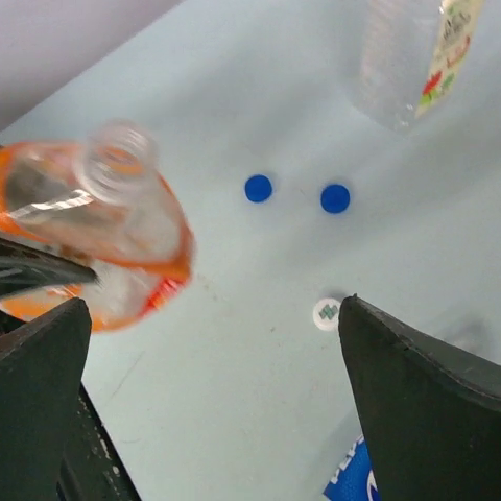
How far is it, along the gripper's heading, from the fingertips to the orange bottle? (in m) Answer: 0.056 m from the fingertips.
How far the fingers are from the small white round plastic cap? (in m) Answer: The gap is 0.307 m.
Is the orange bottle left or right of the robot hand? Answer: Hmm, left.
